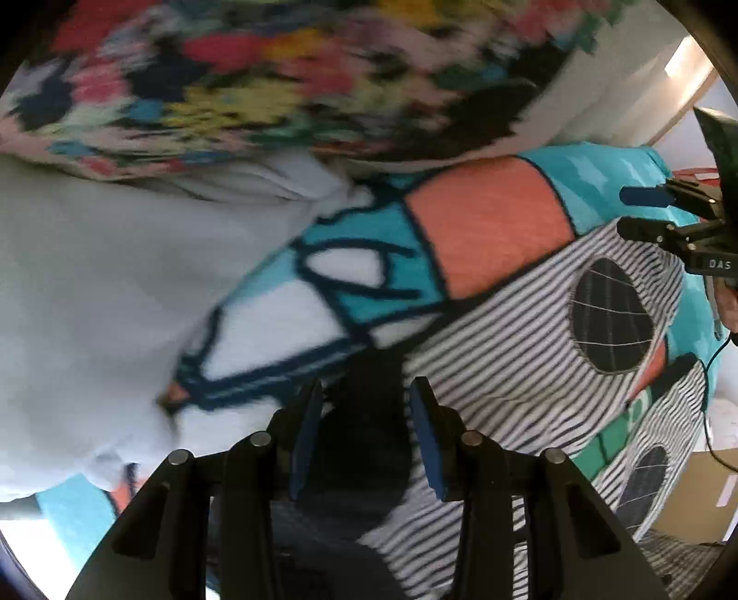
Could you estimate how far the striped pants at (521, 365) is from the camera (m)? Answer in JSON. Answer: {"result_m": 0.140}
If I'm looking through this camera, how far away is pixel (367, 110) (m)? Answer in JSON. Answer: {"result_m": 0.060}
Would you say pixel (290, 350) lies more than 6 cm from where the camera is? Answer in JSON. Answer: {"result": true}
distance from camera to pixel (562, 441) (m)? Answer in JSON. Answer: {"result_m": 0.123}
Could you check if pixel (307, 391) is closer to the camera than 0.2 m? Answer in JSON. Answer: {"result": true}
